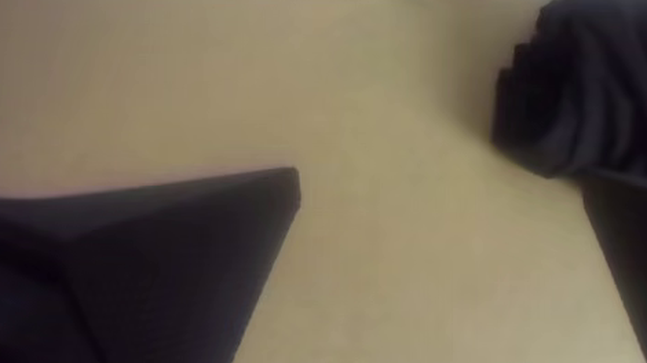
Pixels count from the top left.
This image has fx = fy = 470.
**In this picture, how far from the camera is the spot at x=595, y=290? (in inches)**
10.3 in

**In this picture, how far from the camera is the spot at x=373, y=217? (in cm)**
30.4 cm

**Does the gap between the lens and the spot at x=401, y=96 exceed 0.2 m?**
Yep

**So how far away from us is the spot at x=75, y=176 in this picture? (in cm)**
32.5 cm

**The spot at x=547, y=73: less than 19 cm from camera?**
Nope

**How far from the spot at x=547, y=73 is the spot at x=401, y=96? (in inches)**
4.4 in

